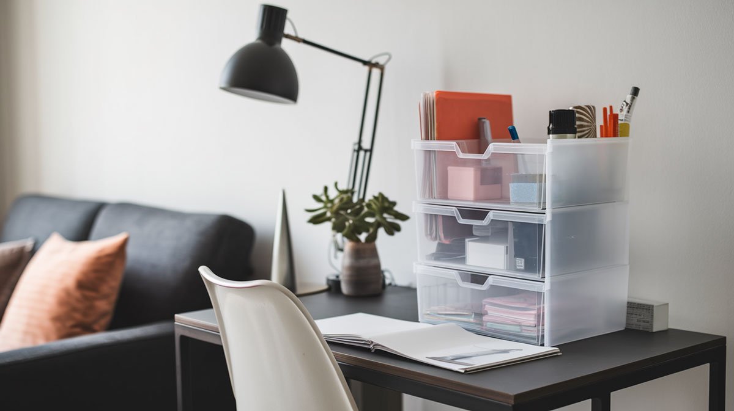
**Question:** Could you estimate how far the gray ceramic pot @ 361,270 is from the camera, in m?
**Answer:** 2.16 meters

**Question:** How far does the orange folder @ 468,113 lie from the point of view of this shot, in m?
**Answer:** 1.92 meters

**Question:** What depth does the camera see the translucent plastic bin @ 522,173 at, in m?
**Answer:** 1.76 meters

